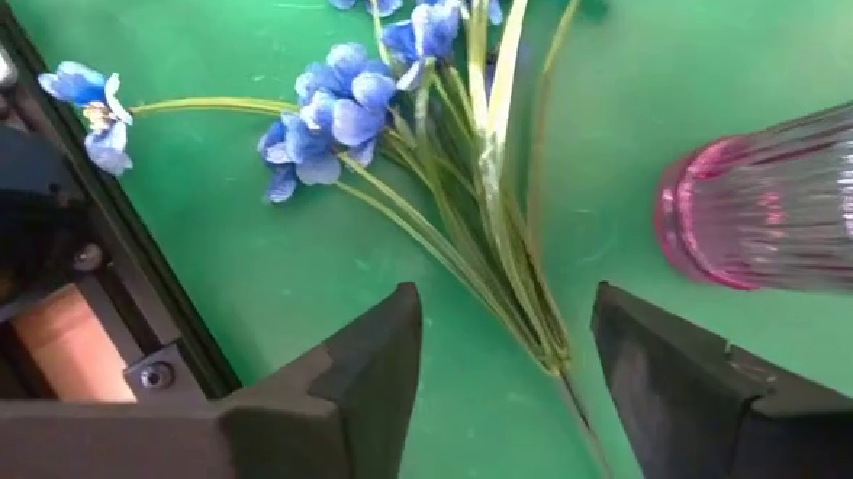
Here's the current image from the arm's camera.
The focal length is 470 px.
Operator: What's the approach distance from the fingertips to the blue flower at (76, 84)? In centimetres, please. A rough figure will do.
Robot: Roughly 5cm ahead of the tips.
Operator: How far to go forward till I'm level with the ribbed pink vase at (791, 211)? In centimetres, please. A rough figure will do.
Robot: The ribbed pink vase at (791, 211): 3cm.
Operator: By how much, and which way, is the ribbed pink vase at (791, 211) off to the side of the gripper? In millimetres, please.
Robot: My estimate is 85mm right.
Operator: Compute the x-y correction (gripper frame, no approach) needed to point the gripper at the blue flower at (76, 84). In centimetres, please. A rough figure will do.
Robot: The gripper should go 13cm left and 5cm up.
